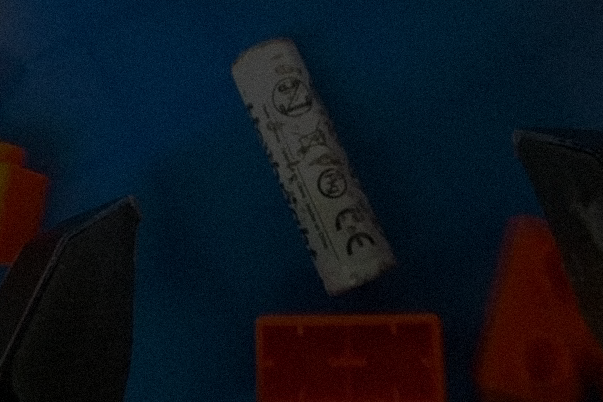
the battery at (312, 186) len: 0.053 meters
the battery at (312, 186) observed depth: 0.114 meters
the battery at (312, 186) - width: 0.014 meters
